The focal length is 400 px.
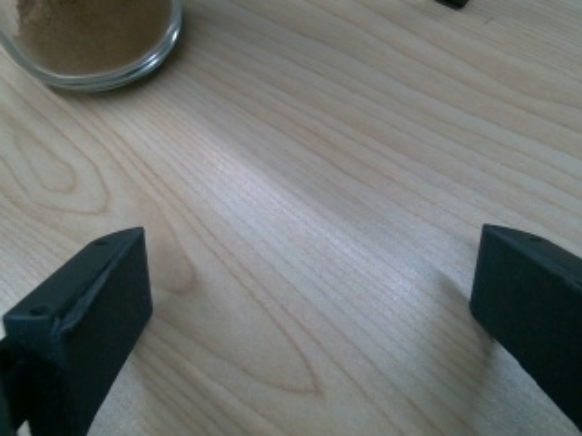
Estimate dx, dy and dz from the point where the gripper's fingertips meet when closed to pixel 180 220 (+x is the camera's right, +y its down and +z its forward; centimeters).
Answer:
(-3.7, -0.6, 0.4)

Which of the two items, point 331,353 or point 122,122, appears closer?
point 331,353

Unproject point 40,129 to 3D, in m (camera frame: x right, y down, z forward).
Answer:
(-0.086, -0.030, 0.131)

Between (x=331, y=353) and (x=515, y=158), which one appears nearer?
(x=331, y=353)

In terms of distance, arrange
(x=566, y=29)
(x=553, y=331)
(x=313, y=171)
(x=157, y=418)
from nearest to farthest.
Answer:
(x=553, y=331), (x=157, y=418), (x=313, y=171), (x=566, y=29)

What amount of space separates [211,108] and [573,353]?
120 millimetres

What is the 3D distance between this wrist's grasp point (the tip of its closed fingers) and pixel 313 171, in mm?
26

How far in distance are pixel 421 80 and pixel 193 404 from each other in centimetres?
13.2

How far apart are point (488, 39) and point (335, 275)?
123 millimetres

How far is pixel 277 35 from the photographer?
6.25 inches

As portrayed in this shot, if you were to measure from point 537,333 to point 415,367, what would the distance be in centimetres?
3.5

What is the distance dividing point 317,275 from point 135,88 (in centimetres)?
9.6

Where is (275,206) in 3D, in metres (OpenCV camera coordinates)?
(-0.005, -0.004, 0.121)

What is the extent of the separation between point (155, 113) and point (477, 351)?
0.123m

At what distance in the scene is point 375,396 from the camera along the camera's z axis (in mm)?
97

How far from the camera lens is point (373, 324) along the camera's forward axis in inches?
4.14

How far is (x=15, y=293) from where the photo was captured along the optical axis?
0.104m

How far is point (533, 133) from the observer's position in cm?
13.9

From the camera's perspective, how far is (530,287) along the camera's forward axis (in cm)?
7.4

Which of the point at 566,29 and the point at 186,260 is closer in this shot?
the point at 186,260

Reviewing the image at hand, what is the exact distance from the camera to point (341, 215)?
0.120 m

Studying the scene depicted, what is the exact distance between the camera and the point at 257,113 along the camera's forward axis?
0.138 metres

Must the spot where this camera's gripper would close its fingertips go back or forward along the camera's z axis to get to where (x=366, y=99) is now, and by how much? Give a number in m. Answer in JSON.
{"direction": "forward", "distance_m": 0.031}

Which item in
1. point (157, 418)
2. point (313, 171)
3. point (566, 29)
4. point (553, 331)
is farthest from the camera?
point (566, 29)

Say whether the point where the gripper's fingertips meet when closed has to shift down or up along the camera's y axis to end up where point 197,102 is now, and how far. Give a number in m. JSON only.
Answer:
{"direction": "up", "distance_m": 0.048}

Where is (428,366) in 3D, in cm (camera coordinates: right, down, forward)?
(3.4, 3.7, 10.1)

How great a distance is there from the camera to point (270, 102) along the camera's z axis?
0.141m
